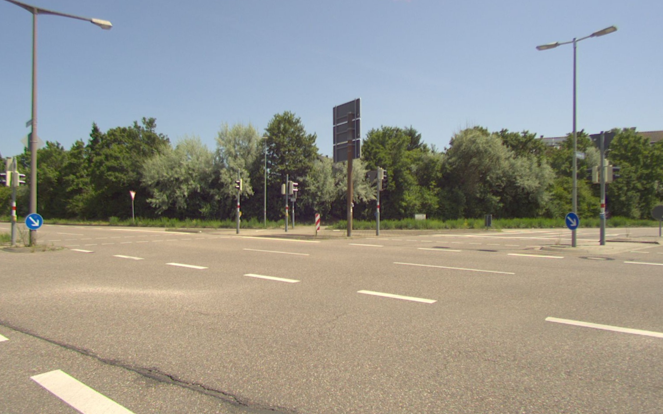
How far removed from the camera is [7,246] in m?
14.7

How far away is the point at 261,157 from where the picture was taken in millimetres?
38184

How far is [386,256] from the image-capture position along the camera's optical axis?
12.9 metres

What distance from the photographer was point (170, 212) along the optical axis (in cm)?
3932

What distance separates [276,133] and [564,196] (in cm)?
3171

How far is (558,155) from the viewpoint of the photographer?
177 feet

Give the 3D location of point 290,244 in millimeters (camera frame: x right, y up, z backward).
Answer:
(-1577, -1392, -16487)

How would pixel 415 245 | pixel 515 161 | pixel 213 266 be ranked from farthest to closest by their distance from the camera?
pixel 515 161
pixel 415 245
pixel 213 266

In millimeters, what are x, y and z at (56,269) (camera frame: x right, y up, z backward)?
(-6568, -1458, -9881)

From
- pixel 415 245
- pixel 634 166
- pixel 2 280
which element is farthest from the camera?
pixel 634 166

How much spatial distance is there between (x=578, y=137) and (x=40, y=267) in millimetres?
64046

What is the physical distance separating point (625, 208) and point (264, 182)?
133ft

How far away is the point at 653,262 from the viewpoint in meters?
11.7

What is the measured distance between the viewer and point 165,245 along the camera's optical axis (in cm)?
1624

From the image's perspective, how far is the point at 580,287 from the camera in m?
8.14

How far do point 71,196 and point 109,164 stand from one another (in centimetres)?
947

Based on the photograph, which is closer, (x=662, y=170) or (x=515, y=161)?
(x=515, y=161)

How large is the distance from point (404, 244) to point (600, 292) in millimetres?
9479

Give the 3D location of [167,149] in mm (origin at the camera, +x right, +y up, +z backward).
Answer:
(-15012, 5143, -38628)

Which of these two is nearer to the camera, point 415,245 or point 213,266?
point 213,266

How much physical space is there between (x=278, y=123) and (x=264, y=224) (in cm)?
944

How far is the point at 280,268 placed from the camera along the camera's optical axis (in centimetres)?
1018

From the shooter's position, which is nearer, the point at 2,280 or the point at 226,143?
the point at 2,280
